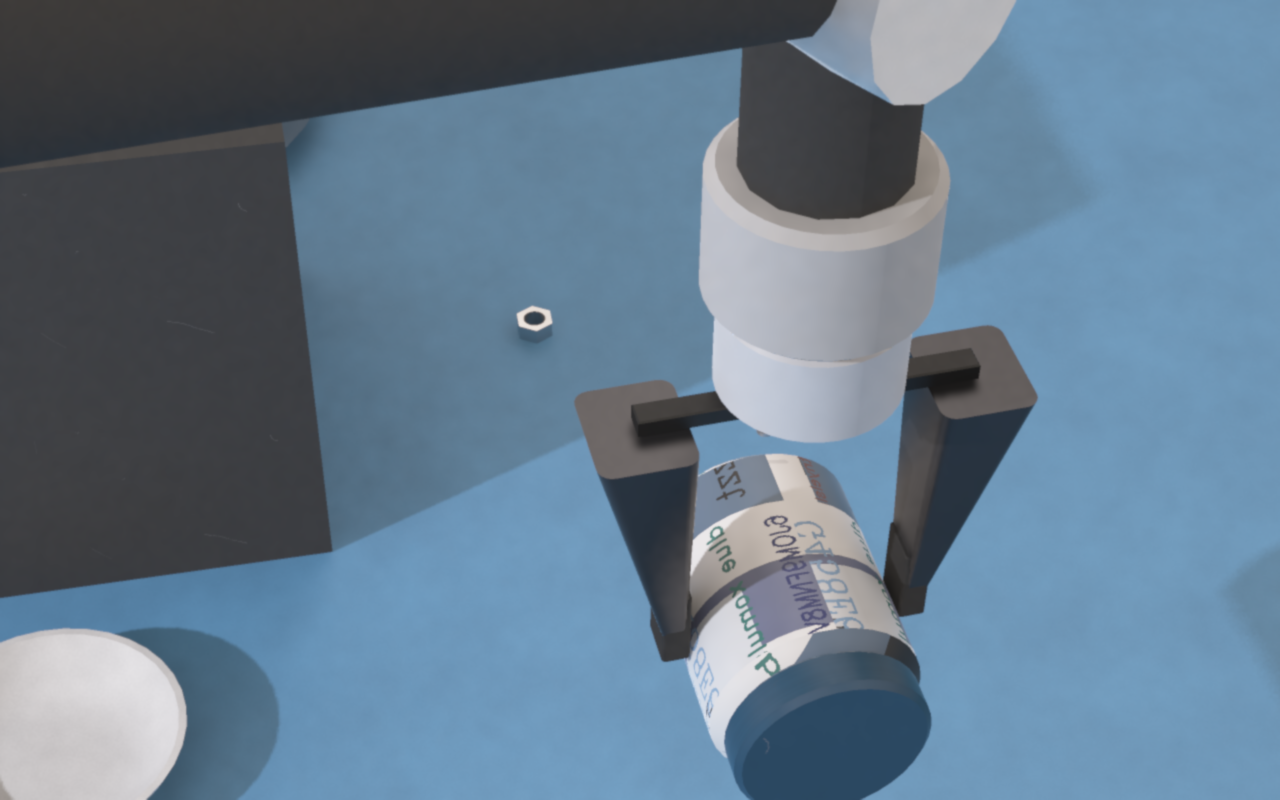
Q: Which one is closer up, the nut at (537, 319) or the jar at (797, 637)?
A: the jar
Q: How far is point (483, 164) from where the picture was taken? Answer in centimetres.
A: around 115.3 centimeters
Q: Depth reading at point (42, 385)? Answer in centimetres.
A: around 85.0 centimeters
Q: depth of point (211, 397)
Answer in centimetres.
A: around 87.2 centimeters
Q: Of point (952, 194) and point (648, 477), which lies nearer to the camera?
A: point (648, 477)
Q: Quick one: depth of point (1231, 339)? Answer in centimetres.
A: around 105.9 centimeters
Q: Point (890, 241) is how far from the camera? Answer in centimetres.
A: around 55.0 centimeters
